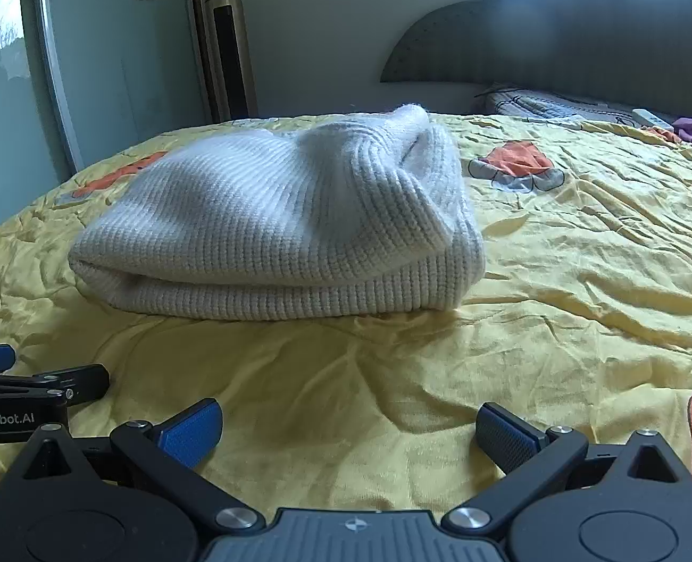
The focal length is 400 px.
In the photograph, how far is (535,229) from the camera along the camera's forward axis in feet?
0.896

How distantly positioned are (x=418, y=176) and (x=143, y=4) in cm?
147.0

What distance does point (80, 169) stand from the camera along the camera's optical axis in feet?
3.038

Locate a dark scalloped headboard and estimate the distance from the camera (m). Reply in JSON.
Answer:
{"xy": [599, 34], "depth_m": 1.035}

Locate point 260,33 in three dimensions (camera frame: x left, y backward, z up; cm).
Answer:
(33.8, -132.9, 99.1)

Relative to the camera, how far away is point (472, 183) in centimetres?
36.2

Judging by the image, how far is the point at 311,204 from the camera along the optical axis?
8.28 inches

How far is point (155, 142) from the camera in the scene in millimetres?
751

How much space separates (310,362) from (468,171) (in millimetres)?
289

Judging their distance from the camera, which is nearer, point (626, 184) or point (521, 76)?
point (626, 184)

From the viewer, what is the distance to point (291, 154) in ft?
0.966

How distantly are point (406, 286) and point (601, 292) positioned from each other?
0.130 metres

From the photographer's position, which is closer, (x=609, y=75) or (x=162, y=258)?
(x=162, y=258)

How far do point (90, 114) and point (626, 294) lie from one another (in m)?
1.307

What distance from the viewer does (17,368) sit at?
19.4 centimetres

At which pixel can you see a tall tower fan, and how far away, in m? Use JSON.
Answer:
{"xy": [225, 44], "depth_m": 1.204}

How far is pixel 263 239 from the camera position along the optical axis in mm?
183

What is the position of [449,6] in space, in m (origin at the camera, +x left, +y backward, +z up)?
(-0.367, -1.153, 1.010)
